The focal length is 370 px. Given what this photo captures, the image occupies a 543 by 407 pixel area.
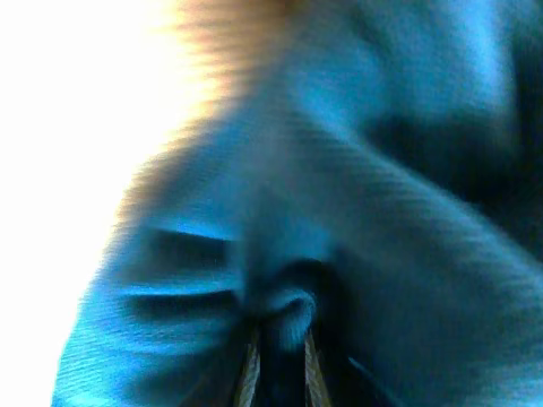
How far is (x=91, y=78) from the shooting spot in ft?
0.24

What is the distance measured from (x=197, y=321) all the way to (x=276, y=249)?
0.093ft

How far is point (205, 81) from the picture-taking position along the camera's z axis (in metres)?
0.08

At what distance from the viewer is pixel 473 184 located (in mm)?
88

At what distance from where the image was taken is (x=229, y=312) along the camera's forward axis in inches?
3.63

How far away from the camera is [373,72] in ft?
0.26

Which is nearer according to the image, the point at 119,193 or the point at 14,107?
the point at 14,107

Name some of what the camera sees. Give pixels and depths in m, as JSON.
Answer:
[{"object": "blue shirt", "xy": [433, 226], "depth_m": 0.078}]

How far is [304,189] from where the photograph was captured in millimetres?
83

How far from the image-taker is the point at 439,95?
3.14 inches

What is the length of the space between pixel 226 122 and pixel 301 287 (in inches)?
1.67

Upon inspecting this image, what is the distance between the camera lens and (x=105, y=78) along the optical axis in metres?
0.07

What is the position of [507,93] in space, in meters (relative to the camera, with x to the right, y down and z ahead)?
(0.053, -0.025, 0.080)

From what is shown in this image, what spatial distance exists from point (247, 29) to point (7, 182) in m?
0.06

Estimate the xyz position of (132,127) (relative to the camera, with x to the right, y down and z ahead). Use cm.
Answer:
(-3.1, -1.7, 8.3)

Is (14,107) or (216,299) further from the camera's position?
(216,299)
